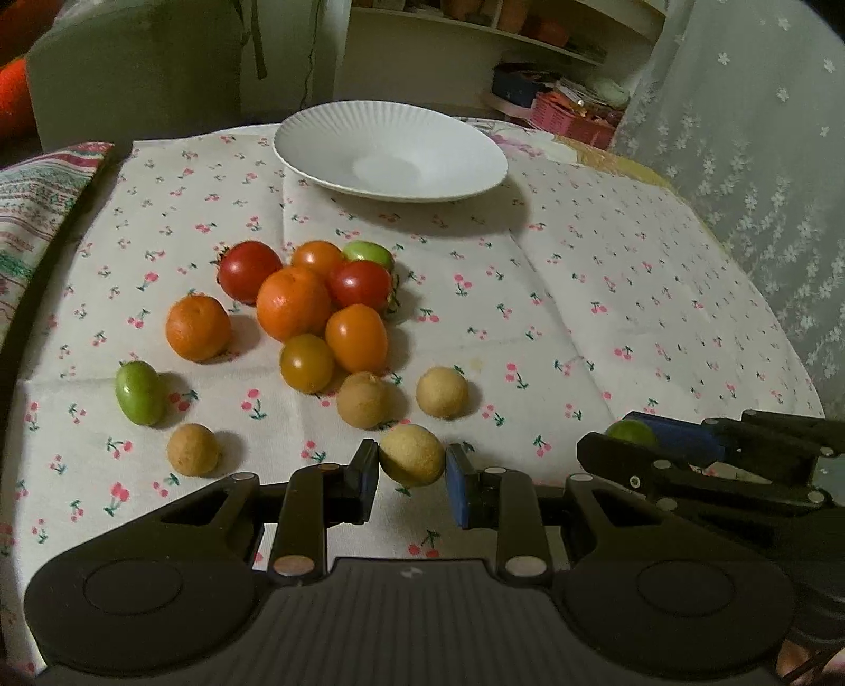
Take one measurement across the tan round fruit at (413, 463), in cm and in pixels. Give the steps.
Physical span ≈ 2.5 cm
Endpoints: (410, 423), (415, 487)
Span in the image = √((415 - 410)² + (487 - 423)²) = 64 px
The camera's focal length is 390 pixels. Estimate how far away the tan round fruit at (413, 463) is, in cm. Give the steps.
Distance from the camera = focal length × physical span / span in the image = 390 × 2.5 / 64 = 15.2 cm
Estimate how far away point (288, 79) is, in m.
0.931
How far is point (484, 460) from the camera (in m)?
0.199
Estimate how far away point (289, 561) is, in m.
0.062
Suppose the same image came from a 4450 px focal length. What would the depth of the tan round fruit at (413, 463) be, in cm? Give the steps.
Distance from the camera = focal length × physical span / span in the image = 4450 × 2.5 / 64 = 173.8 cm
